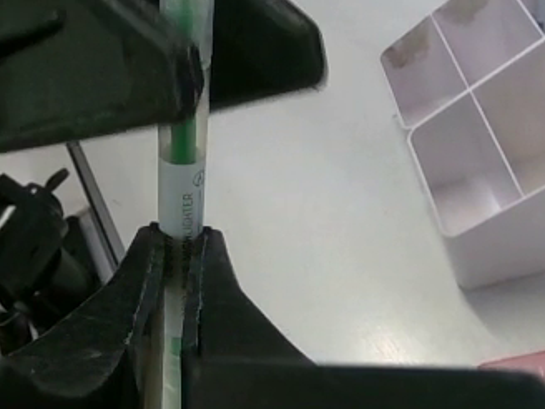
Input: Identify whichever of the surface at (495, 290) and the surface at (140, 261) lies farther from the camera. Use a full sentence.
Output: Measured from the camera, the farther of the surface at (495, 290) and the surface at (140, 261) is the surface at (495, 290).
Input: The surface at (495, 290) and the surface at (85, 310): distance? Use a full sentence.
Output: distance from the surface at (495, 290) to the surface at (85, 310) is roughly 402 mm
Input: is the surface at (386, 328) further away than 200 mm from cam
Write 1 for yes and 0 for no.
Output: 1
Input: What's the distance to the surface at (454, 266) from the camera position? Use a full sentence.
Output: The distance from the camera to the surface at (454, 266) is 442 mm.
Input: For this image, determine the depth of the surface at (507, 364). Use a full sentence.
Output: The distance from the camera to the surface at (507, 364) is 422 mm.
